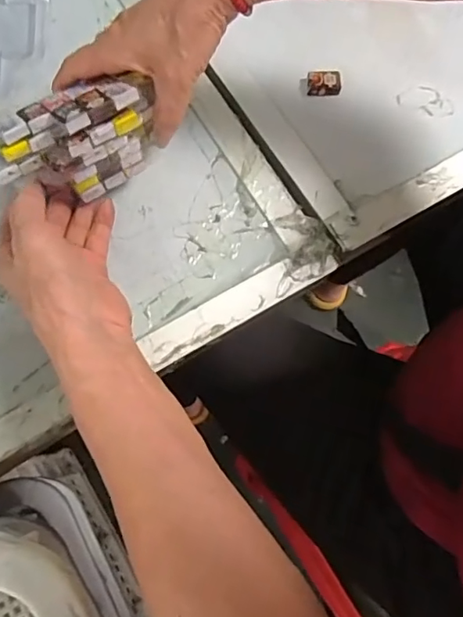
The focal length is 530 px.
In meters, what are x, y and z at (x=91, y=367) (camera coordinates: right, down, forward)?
(-0.071, 0.029, 0.265)

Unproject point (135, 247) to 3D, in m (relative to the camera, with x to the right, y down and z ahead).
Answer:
(-0.069, -0.044, 0.370)

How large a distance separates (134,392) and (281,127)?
0.787 ft

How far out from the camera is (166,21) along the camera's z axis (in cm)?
29.6

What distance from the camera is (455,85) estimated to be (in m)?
0.432

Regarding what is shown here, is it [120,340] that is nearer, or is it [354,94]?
[120,340]

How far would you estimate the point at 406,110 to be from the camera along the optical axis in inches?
16.73

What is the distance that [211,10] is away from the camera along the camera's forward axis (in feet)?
0.959

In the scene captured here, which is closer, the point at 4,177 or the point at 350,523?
the point at 4,177

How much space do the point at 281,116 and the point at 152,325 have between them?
0.624 ft

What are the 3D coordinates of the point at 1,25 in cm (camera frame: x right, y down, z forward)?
(-18.7, -23.0, 40.5)

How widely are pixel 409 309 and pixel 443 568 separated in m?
0.748

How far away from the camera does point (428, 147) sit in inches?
16.35

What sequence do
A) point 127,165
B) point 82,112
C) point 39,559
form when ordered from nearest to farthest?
point 39,559 < point 82,112 < point 127,165

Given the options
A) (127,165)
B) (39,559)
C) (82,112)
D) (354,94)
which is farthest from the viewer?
(354,94)

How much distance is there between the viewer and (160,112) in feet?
1.093

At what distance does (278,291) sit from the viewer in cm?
37.1

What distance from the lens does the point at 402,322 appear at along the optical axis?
1072mm

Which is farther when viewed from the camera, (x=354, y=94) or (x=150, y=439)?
(x=354, y=94)

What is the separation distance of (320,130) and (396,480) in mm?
259

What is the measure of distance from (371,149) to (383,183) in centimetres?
2.9

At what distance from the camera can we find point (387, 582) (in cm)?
43.1
